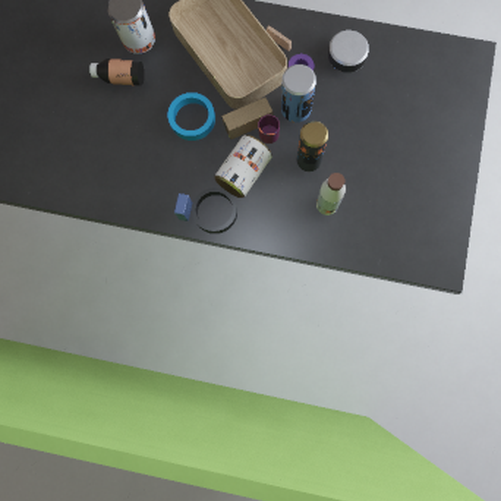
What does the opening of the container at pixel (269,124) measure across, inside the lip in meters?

0.041

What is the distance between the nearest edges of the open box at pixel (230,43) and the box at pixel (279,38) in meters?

0.014

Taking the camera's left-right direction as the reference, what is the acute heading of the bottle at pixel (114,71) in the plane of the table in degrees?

5

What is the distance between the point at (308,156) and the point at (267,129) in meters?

0.150

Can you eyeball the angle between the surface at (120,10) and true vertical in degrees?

89

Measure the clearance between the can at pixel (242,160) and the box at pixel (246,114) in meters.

0.023

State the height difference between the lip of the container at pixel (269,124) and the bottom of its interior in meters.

0.042

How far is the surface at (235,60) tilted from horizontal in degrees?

0

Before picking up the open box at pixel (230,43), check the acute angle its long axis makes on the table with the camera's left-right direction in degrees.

55

